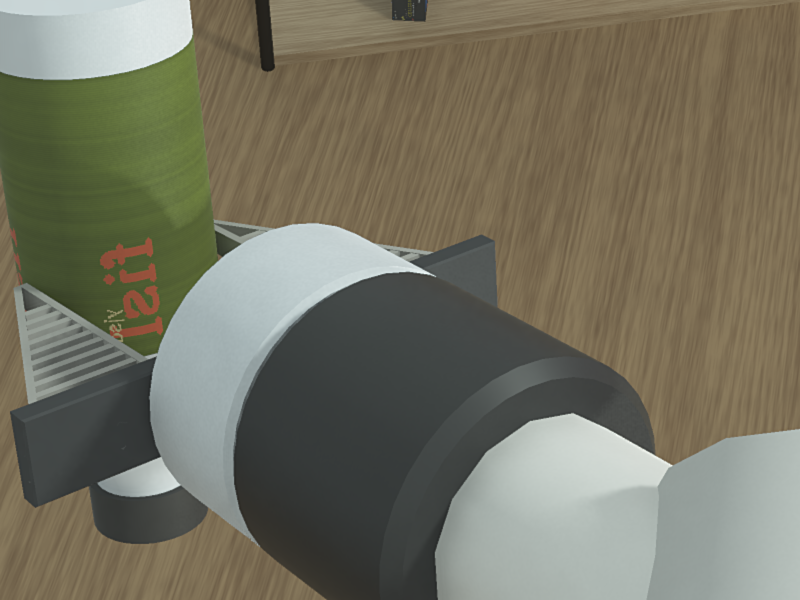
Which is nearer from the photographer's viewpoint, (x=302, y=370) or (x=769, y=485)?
(x=769, y=485)

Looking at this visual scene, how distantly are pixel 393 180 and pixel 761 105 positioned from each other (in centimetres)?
39.5

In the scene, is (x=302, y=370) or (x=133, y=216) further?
(x=133, y=216)

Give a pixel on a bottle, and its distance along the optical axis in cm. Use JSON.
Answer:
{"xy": [109, 193], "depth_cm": 47.4}

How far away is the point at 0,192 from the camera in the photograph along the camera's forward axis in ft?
6.83

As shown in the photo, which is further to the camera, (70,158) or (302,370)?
(70,158)

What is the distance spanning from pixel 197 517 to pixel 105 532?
0.078ft

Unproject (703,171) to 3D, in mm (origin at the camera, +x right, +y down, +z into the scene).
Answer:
(306, -130, 2085)

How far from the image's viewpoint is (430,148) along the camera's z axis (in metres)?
2.11

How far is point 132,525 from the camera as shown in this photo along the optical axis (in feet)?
1.72

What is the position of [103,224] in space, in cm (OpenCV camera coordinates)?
(-6.8, -1.7, 47.7)

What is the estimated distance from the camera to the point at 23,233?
487 mm

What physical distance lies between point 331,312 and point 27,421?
68 millimetres

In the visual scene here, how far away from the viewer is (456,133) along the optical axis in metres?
2.13

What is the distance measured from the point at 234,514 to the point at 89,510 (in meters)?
1.44

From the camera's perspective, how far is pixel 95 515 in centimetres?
53.3

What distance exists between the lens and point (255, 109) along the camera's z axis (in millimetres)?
2153

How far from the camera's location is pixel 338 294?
0.41 metres
